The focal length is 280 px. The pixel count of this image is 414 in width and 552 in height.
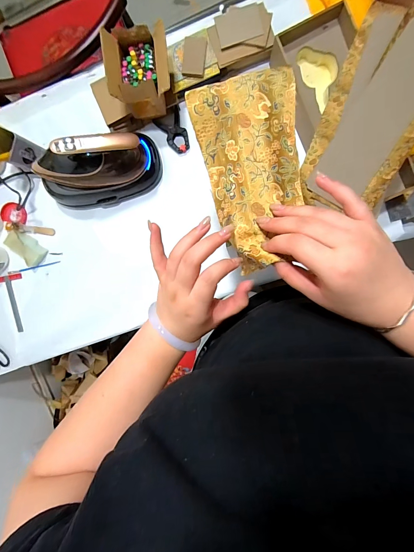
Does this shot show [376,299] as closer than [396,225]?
Yes

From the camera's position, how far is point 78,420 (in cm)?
32.9

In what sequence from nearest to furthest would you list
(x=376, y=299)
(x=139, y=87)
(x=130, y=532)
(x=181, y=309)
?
1. (x=130, y=532)
2. (x=376, y=299)
3. (x=181, y=309)
4. (x=139, y=87)

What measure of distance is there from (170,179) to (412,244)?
1.314 meters

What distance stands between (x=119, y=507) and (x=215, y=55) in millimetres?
820

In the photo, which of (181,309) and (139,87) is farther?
(139,87)

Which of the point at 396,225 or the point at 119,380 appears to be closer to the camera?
the point at 119,380

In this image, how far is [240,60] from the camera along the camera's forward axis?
66.6 centimetres

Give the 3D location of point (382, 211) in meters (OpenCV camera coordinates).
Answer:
(0.456, -0.168, 0.717)

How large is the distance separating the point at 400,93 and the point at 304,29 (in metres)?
0.260

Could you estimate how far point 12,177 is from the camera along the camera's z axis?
2.456ft

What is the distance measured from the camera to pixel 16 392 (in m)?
1.077

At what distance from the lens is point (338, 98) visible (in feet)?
1.979

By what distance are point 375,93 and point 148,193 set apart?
1.860ft

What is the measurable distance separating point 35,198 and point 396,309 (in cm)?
87.1

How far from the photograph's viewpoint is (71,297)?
82.5 cm

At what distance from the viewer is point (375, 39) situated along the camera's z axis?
0.573 metres

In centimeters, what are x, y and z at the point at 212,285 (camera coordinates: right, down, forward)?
(0.6, 1.0, 28.8)

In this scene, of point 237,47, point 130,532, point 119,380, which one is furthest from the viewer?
point 237,47

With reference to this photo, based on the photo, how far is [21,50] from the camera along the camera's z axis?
3.277 feet

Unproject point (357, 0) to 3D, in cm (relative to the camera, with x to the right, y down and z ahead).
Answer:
(34.1, -62.5, 62.6)

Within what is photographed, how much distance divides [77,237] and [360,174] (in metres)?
0.748

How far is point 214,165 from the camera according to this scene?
0.330 metres
